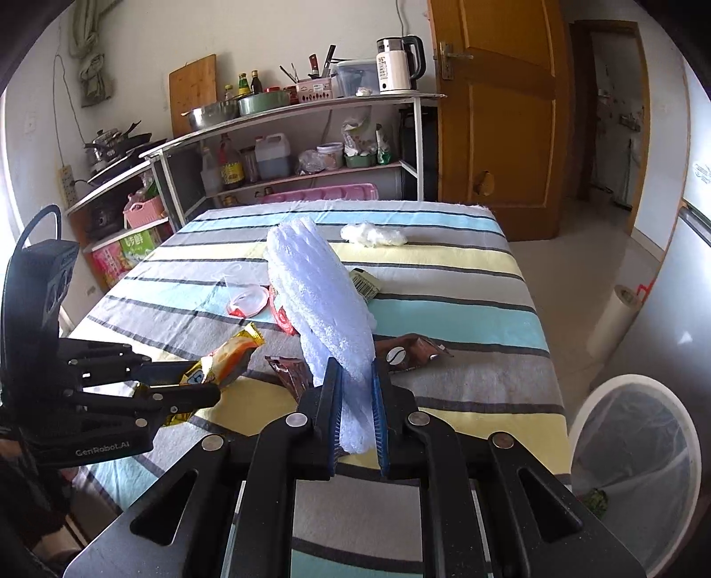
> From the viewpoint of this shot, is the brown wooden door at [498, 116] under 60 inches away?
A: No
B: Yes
B
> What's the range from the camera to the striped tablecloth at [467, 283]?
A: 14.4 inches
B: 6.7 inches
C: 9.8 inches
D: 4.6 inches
C
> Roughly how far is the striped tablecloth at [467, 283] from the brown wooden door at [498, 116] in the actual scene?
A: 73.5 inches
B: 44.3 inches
B
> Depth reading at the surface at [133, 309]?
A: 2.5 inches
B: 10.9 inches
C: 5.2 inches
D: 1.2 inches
B
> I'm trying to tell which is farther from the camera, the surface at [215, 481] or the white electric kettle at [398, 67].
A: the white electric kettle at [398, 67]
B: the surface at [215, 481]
A
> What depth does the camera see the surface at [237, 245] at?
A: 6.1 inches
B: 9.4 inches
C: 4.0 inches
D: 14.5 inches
D
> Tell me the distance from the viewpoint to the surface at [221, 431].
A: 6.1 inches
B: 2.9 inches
A
